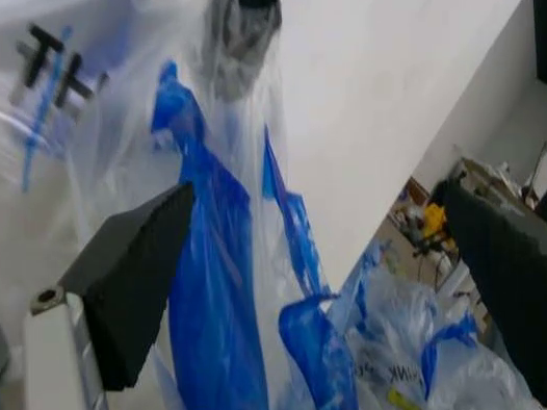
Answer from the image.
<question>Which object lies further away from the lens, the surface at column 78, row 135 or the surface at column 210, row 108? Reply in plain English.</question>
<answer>Of the surface at column 78, row 135 and the surface at column 210, row 108, the more distant from the viewpoint is the surface at column 210, row 108.</answer>
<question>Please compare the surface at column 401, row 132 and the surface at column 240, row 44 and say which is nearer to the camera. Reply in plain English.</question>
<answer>Depth-wise, of the surface at column 401, row 132 and the surface at column 240, row 44, the nearer is the surface at column 240, row 44.</answer>
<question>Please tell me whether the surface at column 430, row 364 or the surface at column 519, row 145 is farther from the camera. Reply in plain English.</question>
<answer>Of the surface at column 430, row 364 and the surface at column 519, row 145, the one farther from the camera is the surface at column 519, row 145.</answer>
